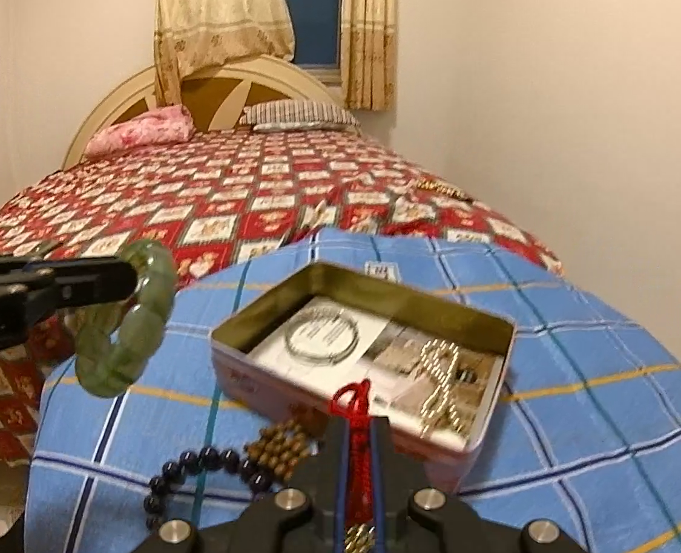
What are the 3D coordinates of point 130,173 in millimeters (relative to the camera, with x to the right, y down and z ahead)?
(-750, -397, 1151)

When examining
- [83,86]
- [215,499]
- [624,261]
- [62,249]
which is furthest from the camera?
[83,86]

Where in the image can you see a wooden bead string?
[281, 446]

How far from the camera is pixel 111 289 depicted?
0.14 metres

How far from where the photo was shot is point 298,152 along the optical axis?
1.25 m

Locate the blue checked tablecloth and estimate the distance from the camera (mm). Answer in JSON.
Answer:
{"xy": [608, 405], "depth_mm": 238}

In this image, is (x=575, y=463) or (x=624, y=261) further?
(x=624, y=261)

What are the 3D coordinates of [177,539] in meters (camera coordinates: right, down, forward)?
(-0.034, 0.051, 0.055)

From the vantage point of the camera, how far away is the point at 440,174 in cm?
249.5

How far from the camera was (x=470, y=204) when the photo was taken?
760 mm

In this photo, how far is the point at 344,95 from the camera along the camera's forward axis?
6.989 ft

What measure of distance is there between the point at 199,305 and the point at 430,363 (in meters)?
0.23

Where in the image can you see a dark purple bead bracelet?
(197,468)

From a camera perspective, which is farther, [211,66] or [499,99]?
[211,66]

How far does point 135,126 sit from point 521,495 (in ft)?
6.88

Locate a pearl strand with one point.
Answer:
(441,387)

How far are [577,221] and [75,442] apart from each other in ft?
5.43

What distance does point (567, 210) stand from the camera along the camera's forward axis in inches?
53.64

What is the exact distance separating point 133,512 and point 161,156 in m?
1.55

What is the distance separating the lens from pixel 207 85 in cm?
194.3

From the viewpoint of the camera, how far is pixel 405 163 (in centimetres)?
118.0

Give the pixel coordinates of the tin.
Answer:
(269, 356)

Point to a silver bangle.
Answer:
[321, 336]
